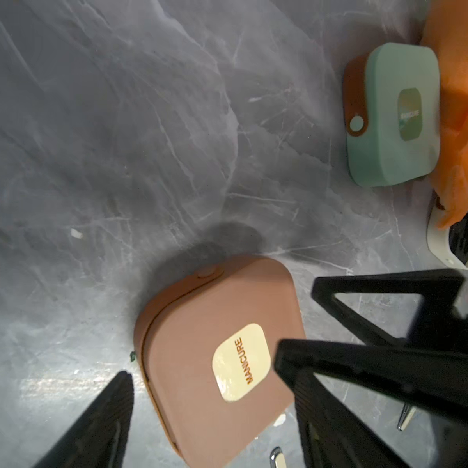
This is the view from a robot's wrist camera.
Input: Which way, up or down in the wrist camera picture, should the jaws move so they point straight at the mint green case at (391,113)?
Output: up
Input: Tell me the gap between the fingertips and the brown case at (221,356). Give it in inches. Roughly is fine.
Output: 2
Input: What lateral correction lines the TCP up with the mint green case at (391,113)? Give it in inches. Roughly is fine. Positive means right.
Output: 6
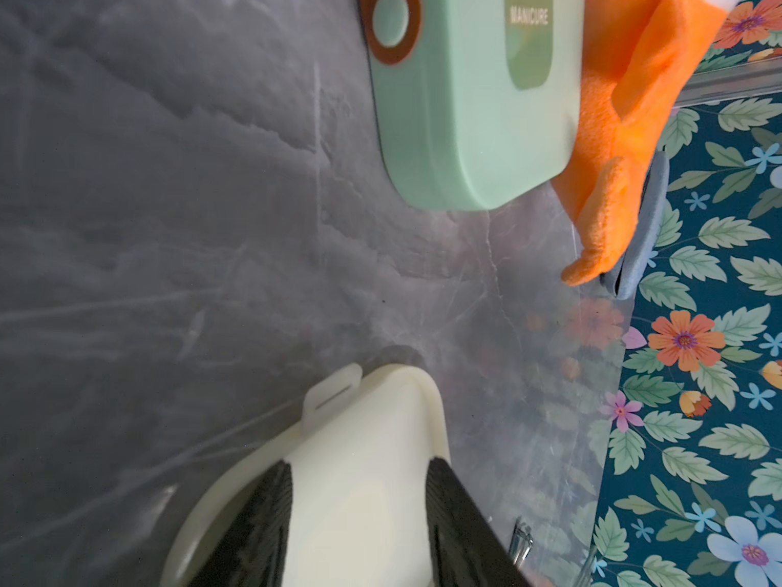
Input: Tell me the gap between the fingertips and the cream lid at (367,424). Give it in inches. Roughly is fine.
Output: 1
